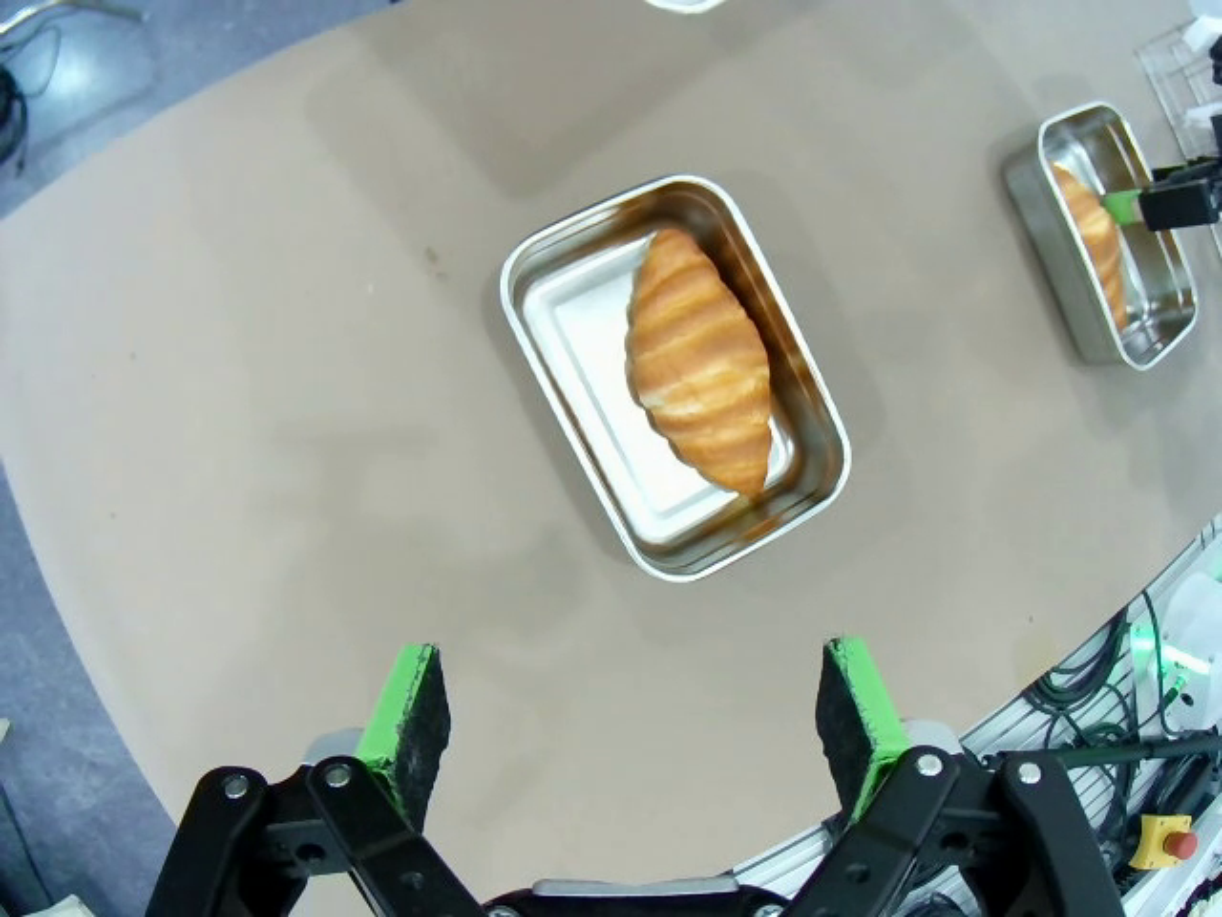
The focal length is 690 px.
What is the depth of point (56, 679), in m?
1.07
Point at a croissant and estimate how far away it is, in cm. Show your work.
Position in the image: (697, 358)
Endpoints: (637, 276), (767, 470)
Apparent span = sqrt((767 - 637)^2 + (470 - 276)^2) = 234 px
Physical span ≈ 12.3 cm
Depth = focal length * physical span / apparent span = 690 * 12.3 / 234 = 36.3 cm
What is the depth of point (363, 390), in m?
0.36
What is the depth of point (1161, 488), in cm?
44.4
